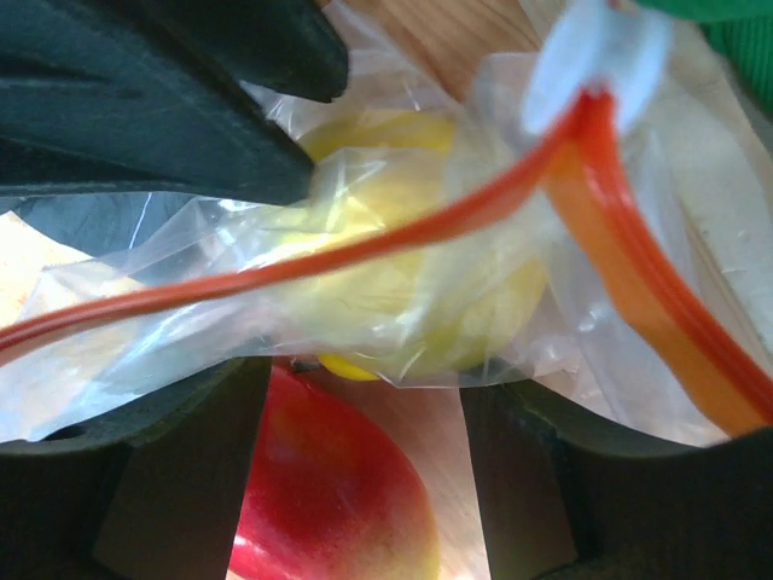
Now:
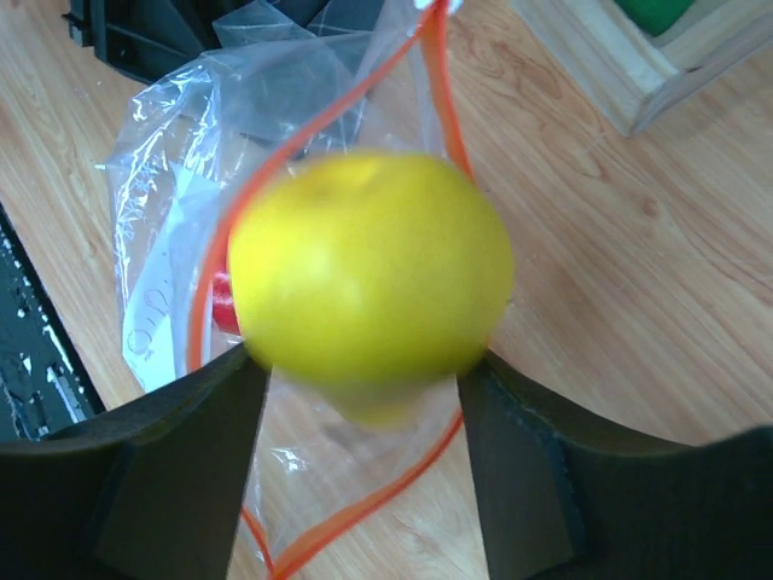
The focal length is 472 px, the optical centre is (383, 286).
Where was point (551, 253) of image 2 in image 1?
hidden
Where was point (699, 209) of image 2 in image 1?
out of view
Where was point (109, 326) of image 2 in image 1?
out of view
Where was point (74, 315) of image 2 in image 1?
out of view
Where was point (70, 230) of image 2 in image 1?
out of view
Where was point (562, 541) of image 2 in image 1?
on the gripper
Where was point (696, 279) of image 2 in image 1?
out of view
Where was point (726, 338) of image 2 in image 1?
out of view
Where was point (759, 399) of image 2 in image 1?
out of view
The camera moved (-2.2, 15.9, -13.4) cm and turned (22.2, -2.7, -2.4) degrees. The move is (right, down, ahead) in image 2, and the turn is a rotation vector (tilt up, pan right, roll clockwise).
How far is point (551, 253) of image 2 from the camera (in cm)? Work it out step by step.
In image 1: hidden, so can't triangulate
Depth by eye ≈ 26.4 cm
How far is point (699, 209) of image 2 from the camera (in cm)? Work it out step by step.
In image 1: out of view, so can't triangulate
Depth by eye ≈ 24.3 cm
